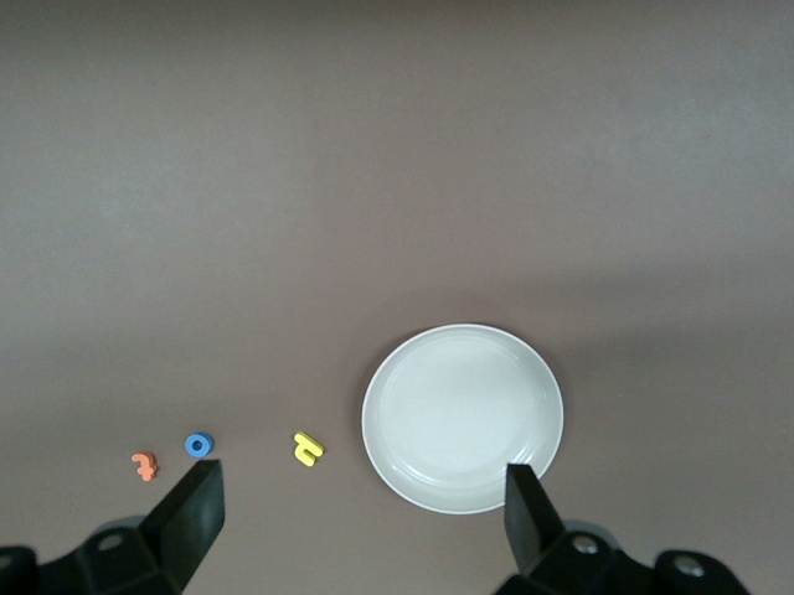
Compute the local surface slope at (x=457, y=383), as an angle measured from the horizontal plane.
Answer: 1°
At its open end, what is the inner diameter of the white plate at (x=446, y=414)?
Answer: 19 cm
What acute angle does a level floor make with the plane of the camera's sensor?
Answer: 9°
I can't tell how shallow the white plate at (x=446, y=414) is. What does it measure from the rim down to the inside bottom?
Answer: 2 cm
